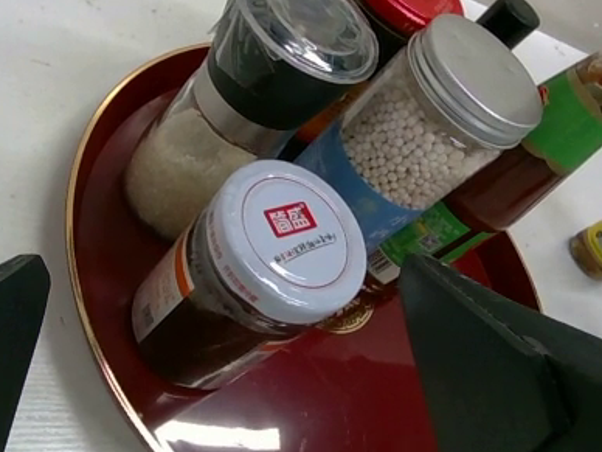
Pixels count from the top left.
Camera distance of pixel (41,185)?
Its depth is about 27.7 centimetres.
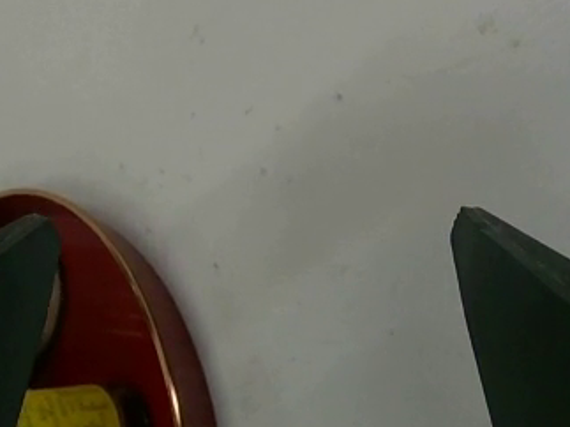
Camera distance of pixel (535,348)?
Its depth is about 10.5 centimetres.
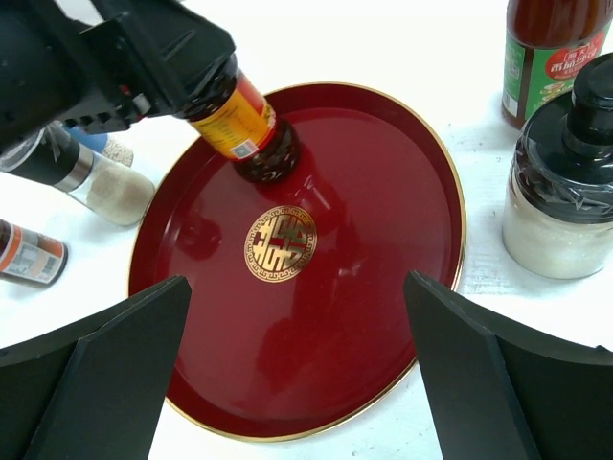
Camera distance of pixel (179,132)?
Its depth is about 44.5 centimetres.
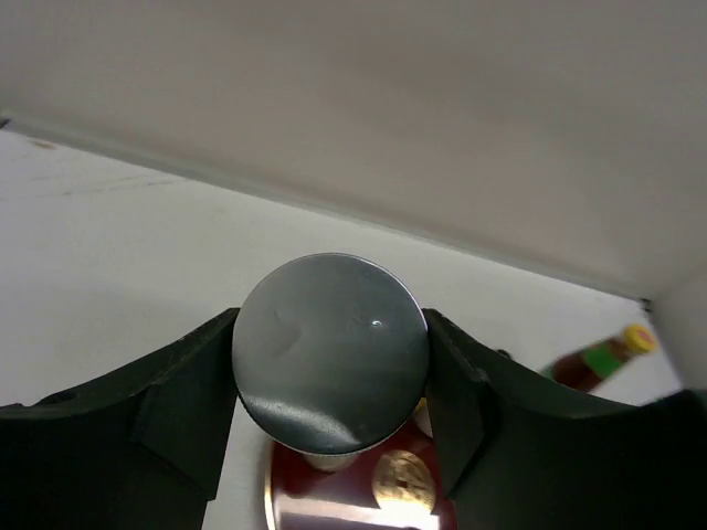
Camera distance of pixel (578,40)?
Its depth is about 46.8 centimetres.
